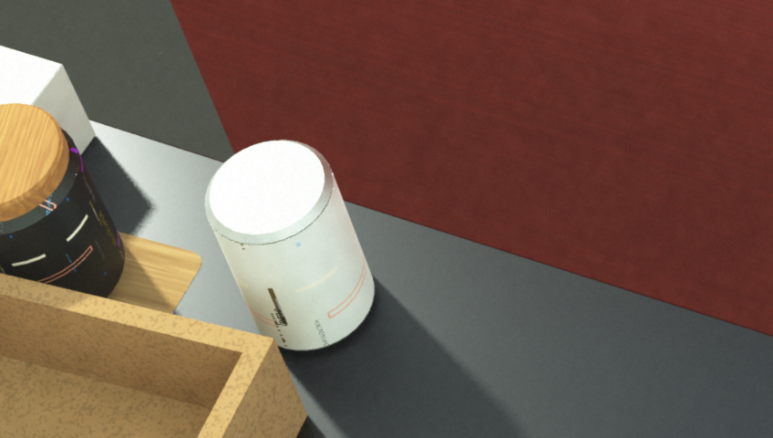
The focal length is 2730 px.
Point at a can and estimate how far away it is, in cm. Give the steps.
Location: (290, 245)
Opposite edges: (248, 147), (335, 342)
Apparent span = √((335 - 248)² + (342 - 147)²) = 214 px
True span ≈ 12.6 cm
Depth = focal length · true span / apparent span = 2730 · 12.6 / 214 = 160.7 cm
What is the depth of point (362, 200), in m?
2.33
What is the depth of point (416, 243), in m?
1.62
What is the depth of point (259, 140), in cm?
234.6
